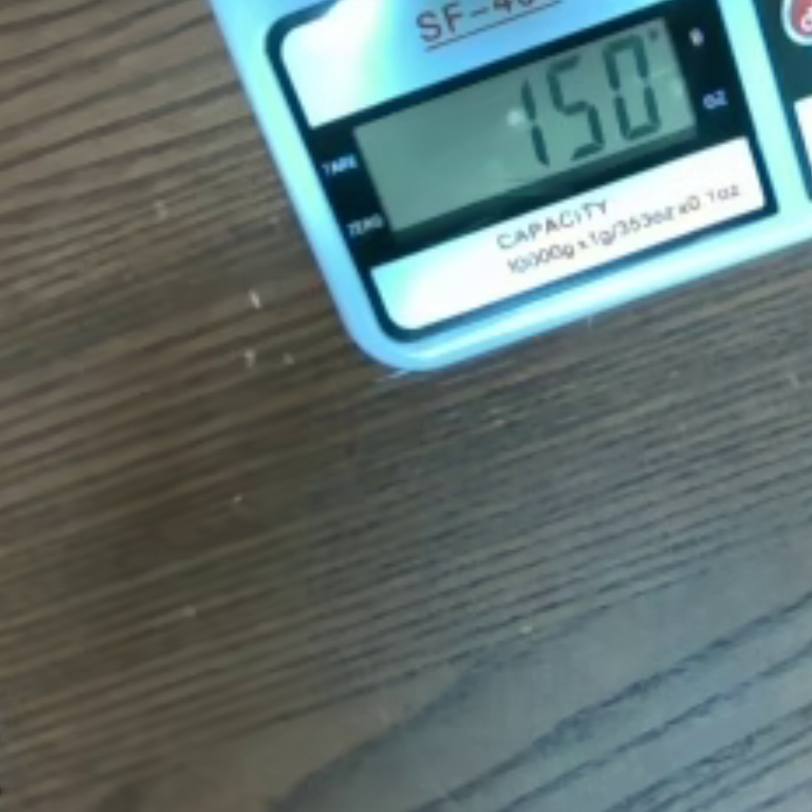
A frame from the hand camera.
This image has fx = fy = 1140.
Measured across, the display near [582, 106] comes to 1.8 cm.
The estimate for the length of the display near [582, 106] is 5.2 cm.
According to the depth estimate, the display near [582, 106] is 18.1 cm from the camera.
